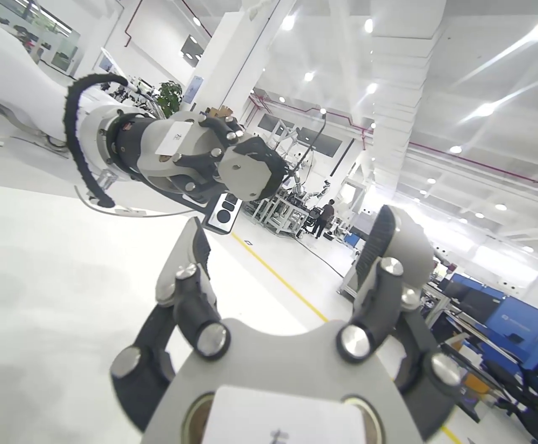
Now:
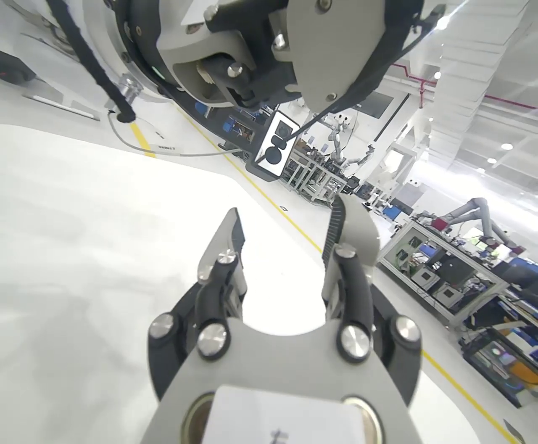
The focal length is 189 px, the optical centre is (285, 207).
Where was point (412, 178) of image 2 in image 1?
[365, 208]
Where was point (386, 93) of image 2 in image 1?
[335, 137]
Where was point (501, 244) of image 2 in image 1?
[438, 263]
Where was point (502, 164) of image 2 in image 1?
[430, 195]
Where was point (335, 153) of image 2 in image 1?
[296, 187]
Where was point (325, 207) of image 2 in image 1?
[290, 238]
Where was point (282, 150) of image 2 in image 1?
[231, 212]
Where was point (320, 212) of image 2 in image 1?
[286, 244]
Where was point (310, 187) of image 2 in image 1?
[274, 220]
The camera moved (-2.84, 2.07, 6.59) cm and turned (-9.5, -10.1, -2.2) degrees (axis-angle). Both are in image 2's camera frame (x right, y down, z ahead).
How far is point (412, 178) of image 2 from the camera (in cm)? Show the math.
Same point in image 1: (365, 208)
Lens distortion: small
With the camera's turn undone = (365, 208) rotated by (9.5, 10.1, 2.2) degrees = (410, 179)
Shift in x = 410 − 412 = -2 px, too small to triangulate
Depth by eye ≈ 638.8 cm
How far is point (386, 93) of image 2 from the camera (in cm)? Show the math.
Same point in image 1: (335, 137)
Lens distortion: small
With the camera's turn undone = (335, 137) rotated by (9.5, 10.1, 2.2) degrees = (383, 95)
Shift in x = 383 − 386 = -3 px, too small to triangulate
Depth by eye ≈ 635.3 cm
